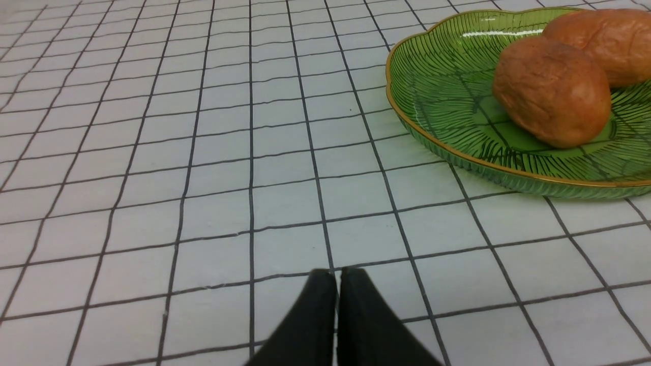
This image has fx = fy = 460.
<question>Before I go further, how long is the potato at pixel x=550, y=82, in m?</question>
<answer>Roughly 0.084 meters.</answer>
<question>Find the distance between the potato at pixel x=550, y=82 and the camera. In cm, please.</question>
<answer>Somewhere near 29.9 centimeters.</answer>
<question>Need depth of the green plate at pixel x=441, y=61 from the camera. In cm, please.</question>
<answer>It's about 41.4 centimeters away.</answer>
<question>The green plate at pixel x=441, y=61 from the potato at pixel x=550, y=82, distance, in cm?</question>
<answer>~13.0 centimeters</answer>
